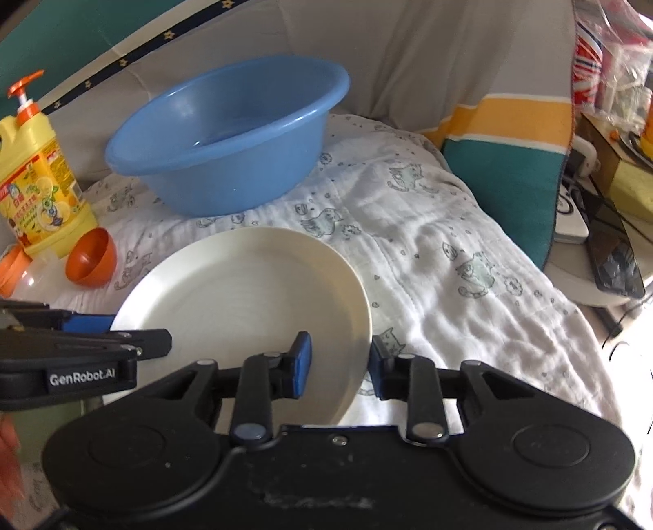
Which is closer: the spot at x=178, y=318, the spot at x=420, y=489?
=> The spot at x=420, y=489
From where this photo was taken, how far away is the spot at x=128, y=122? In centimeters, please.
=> Approximately 27.0 cm
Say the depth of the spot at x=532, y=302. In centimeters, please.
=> Approximately 17.9 cm
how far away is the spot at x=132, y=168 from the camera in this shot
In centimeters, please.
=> Approximately 19.3 cm
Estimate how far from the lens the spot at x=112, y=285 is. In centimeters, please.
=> Approximately 23.9 cm
